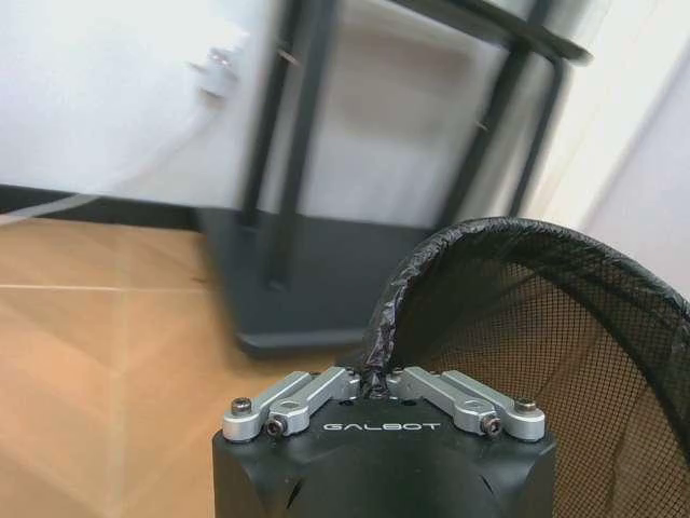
> Would the spot at (50,257) be farther from the viewpoint than the spot at (168,192)? (Y/N)
N.
> Say the depth of the spot at (55,408). Answer in a sentence.
It's about 51.1 centimeters away.
> distance from camera to the spot at (142,386)? Answer in a sentence.
It's about 56.9 centimeters away.
> Need depth of the spot at (151,121) from the camera. Tell me briefly.
Maybe 81.9 centimeters.
> When you look at this photo, can you tell me which of the two, the spot at (178,334) or the spot at (638,94), is positioned farther away from the camera that took it? Answer in a sentence.
That's the spot at (638,94).
> Measure how far the spot at (168,192) and the spot at (50,257) are from each other. Tell me briefly.
Approximately 25.7 centimeters.
> Now find how far the spot at (142,386) is from the spot at (151,121). Tell me briefly.
~51.8 centimeters
